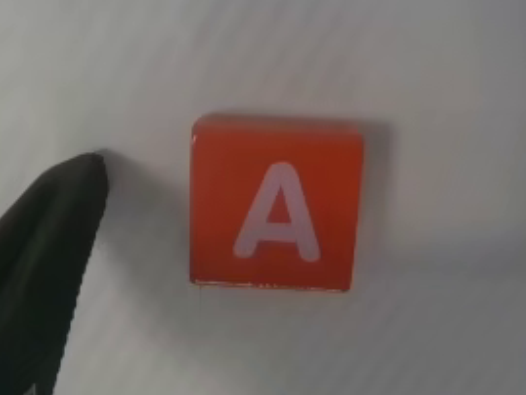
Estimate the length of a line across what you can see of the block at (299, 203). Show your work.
Physical size ≈ 3.0 cm
Edge pixels: (191, 198), (359, 206)
Apparent size = √((359 − 191)² + (206 − 198)²) = 168 px
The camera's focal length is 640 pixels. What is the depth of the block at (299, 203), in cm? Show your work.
Distance from the camera = focal length × physical size / apparent size = 640 × 3.0 / 168 = 11.4 cm
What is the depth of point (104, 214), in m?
0.128
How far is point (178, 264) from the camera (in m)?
0.132
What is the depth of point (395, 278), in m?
0.133
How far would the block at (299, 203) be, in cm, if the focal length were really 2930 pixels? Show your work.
Distance from the camera = focal length × physical size / apparent size = 2930 × 3.0 / 168 = 52.3 cm
